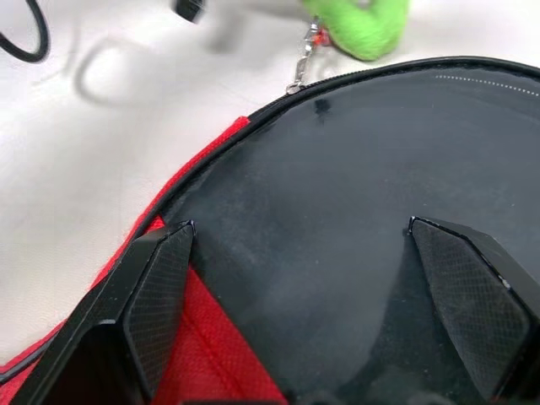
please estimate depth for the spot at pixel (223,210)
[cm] approximately 10.8 cm
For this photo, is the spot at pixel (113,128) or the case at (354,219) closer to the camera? the case at (354,219)
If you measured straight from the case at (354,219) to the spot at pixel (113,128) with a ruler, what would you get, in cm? approximately 10.5 cm
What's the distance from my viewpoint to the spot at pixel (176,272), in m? approximately 0.083 m
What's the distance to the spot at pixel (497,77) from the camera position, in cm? approximately 13.4 cm
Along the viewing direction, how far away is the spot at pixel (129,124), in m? approximately 0.141 m
